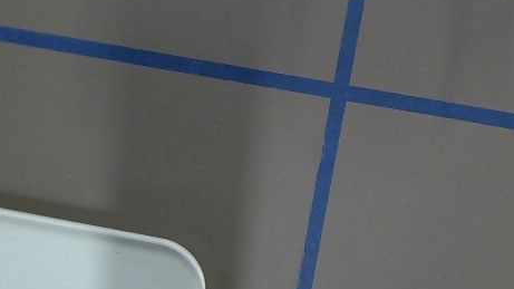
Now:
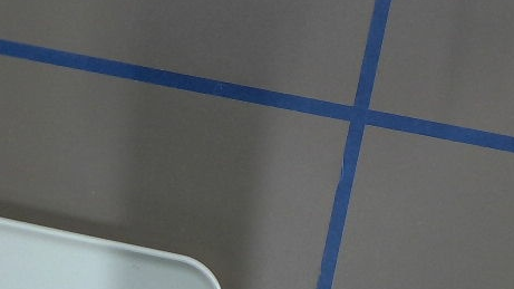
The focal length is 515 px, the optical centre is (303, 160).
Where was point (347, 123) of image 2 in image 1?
[327, 100]
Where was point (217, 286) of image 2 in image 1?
[199, 269]
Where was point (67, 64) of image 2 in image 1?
[40, 45]
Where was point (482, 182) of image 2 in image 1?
[467, 158]
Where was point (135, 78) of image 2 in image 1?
[110, 58]
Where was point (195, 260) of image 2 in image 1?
[175, 243]
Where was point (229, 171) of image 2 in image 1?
[208, 152]
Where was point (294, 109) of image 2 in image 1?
[274, 87]
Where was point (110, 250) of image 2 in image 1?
[90, 235]
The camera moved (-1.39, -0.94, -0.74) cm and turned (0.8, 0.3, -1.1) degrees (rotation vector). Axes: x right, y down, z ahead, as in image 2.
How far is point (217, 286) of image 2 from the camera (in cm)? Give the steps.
In image 1: (199, 269)
Lens distortion: small
Corrected for the turn = (199, 269) rotated by (-0.8, -0.3, 1.1) degrees = (194, 275)
Shift in x = 194 - 217 = -23 px
Pixels from centre = 194 - 303 = -109 px
Depth = (focal length · move right - pixels from centre · move ahead) / shift = (515 · (-1.39) - (-109) · (-0.74)) / (-23) = (-715.85 - 80.66) / (-23) = -796.51 / (-23) = 34.6 cm
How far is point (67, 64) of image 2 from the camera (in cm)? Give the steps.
In image 1: (40, 45)
Lens distortion: small
Corrected for the turn = (40, 45) rotated by (-0.8, -0.3, 1.1) degrees = (40, 47)
Shift in x = 40 - 67 = -27 px
Pixels from centre = 40 - 303 = -263 px
Depth = (focal length · move right - pixels from centre · move ahead) / shift = (515 · (-1.39) - (-263) · (-0.74)) / (-27) = (-715.85 - 194.62) / (-27) = -910.47 / (-27) = 33.7 cm
